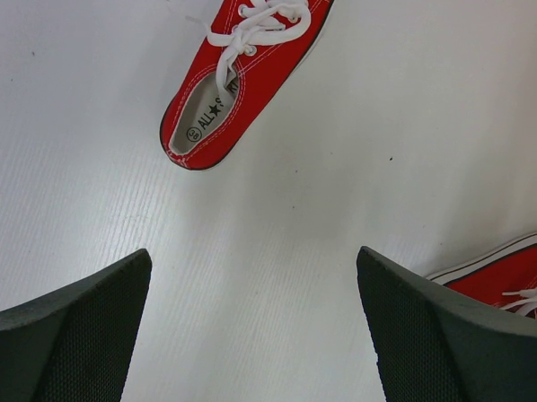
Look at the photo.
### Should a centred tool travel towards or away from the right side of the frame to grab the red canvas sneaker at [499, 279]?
Towards

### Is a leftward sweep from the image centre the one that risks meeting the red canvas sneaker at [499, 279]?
No

